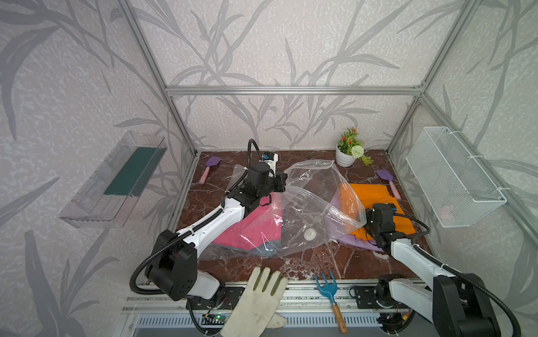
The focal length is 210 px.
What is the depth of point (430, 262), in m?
0.501
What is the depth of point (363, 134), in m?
1.202
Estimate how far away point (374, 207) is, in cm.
71.8
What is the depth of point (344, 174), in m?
1.123
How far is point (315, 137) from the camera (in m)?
1.209
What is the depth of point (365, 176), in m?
1.106
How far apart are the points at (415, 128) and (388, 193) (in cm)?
36.8
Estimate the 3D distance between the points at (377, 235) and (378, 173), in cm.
52.3
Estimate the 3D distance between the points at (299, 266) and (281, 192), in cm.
33.0
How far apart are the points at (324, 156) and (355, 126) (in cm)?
23.9
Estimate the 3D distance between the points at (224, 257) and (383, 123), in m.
1.048
